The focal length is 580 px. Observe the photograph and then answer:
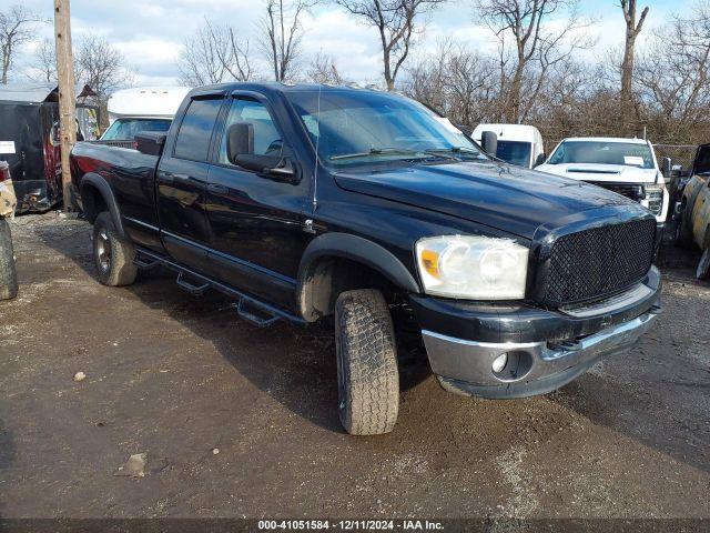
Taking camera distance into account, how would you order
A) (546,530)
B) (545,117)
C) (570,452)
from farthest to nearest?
(545,117), (570,452), (546,530)

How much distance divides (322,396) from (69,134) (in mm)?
10094

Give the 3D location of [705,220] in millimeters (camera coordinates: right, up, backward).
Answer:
(4508, 593, -7504)

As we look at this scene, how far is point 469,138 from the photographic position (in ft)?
14.8

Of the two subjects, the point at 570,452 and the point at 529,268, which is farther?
the point at 570,452

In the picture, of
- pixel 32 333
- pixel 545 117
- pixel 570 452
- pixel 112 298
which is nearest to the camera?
pixel 570 452

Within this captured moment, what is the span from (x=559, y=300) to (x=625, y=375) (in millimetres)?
1848

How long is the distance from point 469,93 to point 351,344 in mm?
23979

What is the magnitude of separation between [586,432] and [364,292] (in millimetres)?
1541

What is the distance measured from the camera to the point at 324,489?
110 inches

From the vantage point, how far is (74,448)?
3139mm

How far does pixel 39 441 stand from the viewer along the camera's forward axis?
10.5 ft

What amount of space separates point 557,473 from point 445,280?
3.95 ft

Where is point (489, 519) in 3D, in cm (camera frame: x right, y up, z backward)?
(60, -112, -259)

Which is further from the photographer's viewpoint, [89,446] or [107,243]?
[107,243]

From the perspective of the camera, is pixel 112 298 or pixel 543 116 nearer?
pixel 112 298

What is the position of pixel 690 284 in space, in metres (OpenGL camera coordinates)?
(3.97, -0.22, -6.89)

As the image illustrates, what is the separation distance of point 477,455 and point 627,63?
78.9 ft

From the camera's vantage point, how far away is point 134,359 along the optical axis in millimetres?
4367

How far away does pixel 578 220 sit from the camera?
107 inches

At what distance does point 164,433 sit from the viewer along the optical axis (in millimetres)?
3307

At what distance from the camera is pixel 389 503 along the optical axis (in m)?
2.70

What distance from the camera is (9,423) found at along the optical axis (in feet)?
11.1
